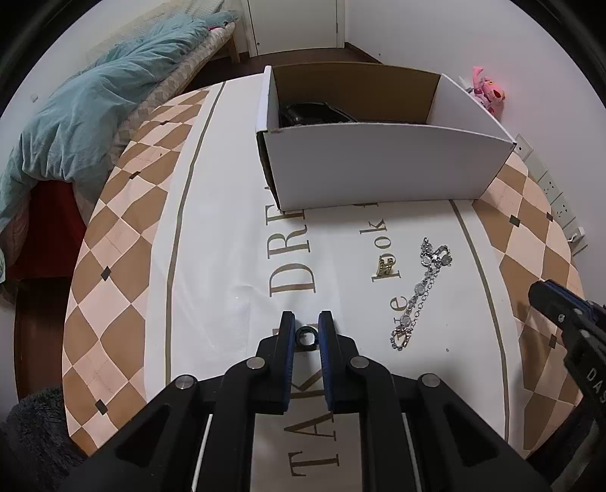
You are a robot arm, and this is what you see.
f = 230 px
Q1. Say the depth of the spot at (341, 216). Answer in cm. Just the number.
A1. 16.3

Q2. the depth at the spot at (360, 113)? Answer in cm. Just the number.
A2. 20.6

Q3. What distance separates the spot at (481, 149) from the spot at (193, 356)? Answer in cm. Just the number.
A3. 23.5

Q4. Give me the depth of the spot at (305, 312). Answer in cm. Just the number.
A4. 13.5

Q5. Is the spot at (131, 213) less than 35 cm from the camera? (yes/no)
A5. yes

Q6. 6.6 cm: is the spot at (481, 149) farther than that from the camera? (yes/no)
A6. yes

